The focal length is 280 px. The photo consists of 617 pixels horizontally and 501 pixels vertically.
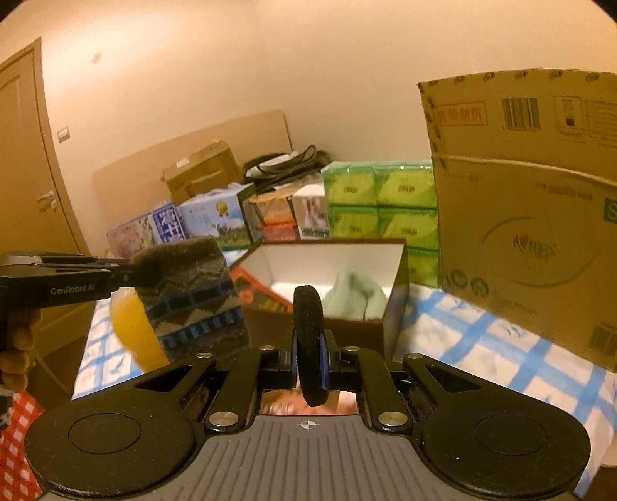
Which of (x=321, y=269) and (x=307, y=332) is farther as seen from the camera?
(x=321, y=269)

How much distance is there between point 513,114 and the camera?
0.853 feet

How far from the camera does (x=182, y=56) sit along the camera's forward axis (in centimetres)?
138.4

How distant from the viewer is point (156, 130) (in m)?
1.474

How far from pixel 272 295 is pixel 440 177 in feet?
1.270

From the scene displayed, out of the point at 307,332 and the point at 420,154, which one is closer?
the point at 307,332

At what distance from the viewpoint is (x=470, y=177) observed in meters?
0.376

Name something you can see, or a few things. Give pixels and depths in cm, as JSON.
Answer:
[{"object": "pale green soft cloth", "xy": [355, 295], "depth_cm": 51.8}]

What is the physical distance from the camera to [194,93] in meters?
1.514

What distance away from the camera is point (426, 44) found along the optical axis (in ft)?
2.433

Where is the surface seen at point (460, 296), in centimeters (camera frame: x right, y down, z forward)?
(29.6, 5.8, 49.8)

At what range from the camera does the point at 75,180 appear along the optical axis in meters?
1.301

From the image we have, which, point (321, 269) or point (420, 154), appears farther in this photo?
point (420, 154)

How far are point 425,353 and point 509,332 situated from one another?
153mm

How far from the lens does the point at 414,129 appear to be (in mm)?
1012

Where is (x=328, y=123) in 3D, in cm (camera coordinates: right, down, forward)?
(12.0, -78.8, 145.7)

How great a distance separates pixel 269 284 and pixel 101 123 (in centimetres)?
159.9

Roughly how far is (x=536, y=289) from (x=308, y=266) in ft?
1.525
